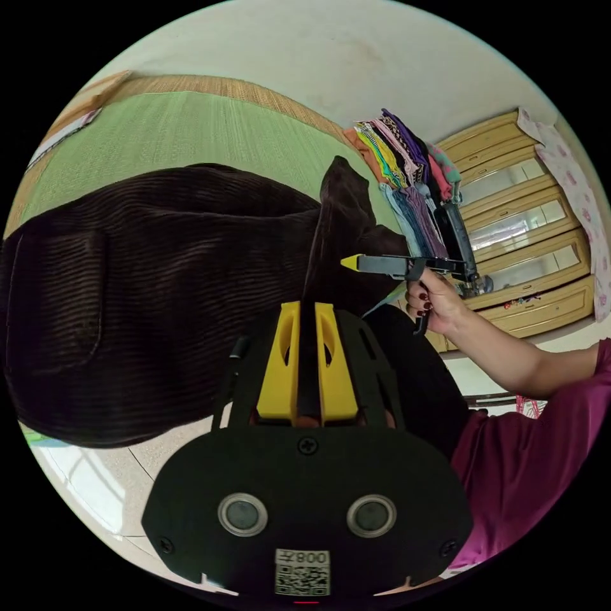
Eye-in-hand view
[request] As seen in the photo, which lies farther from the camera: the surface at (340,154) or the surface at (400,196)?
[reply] The surface at (400,196), by depth.
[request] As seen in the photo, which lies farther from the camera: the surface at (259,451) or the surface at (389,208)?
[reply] The surface at (389,208), by depth.
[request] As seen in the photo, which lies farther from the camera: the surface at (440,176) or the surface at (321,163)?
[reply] The surface at (440,176), by depth.
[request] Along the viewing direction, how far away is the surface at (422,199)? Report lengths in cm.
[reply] About 120.0 centimeters.
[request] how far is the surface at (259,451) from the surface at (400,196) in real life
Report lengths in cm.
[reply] Somewhere around 166.6 centimeters.
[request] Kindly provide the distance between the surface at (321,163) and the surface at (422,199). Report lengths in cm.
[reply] Best guess: 104.5 centimeters.
